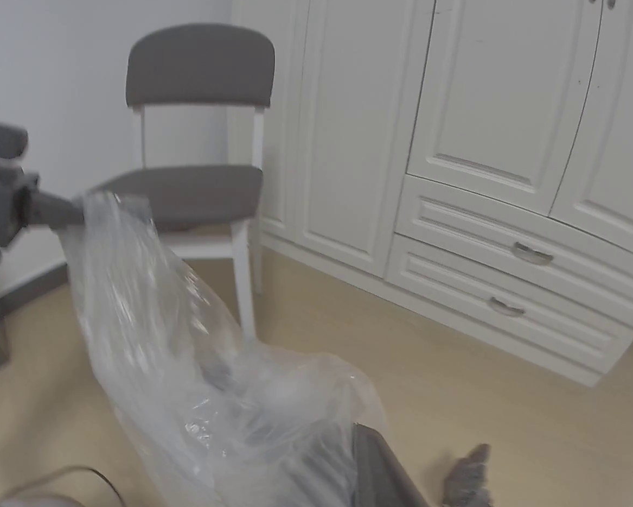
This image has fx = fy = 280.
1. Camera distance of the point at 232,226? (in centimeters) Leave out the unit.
46.1
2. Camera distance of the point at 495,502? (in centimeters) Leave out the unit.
36.4
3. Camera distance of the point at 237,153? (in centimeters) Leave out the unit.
115.6
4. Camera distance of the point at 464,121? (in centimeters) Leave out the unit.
62.6
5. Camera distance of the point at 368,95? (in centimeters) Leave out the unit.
75.3
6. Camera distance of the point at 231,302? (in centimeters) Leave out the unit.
92.0
